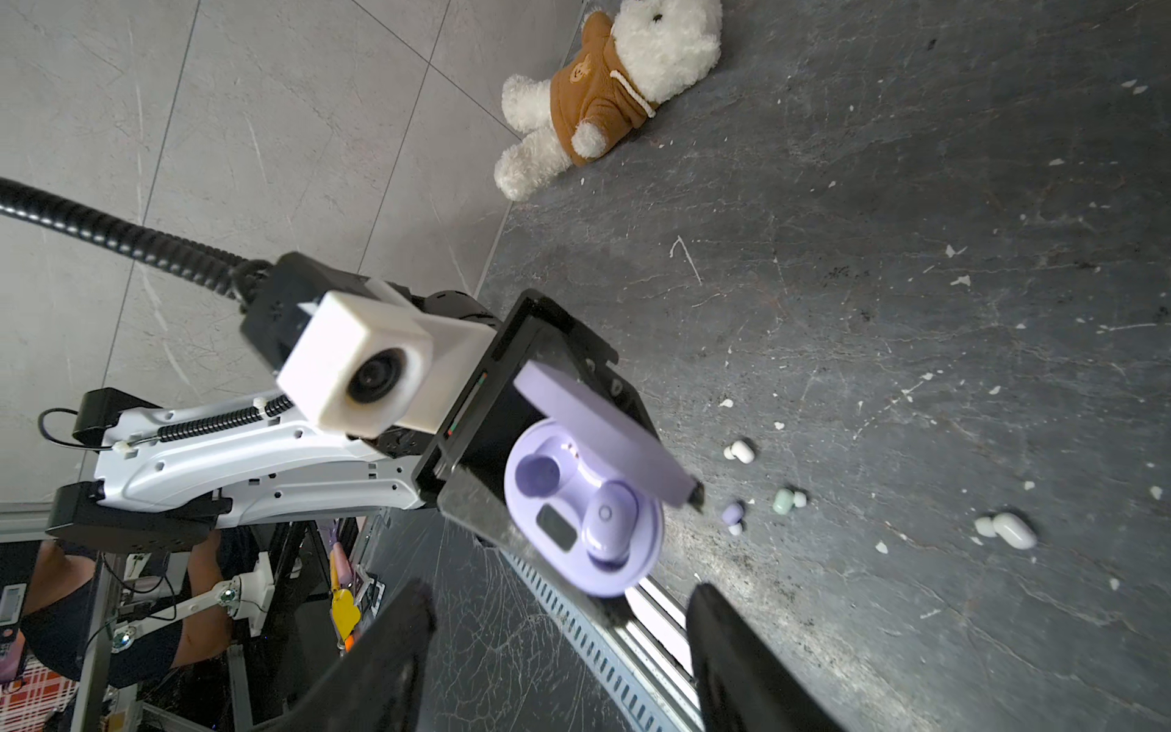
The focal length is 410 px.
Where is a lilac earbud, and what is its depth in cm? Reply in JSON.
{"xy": [612, 509], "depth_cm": 12.2}
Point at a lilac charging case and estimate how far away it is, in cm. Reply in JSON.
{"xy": [591, 474], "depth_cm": 13.3}
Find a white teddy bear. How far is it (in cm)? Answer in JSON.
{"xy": [648, 54], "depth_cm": 45.9}
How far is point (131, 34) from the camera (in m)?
0.44
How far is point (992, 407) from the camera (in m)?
0.29
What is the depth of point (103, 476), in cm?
27.1
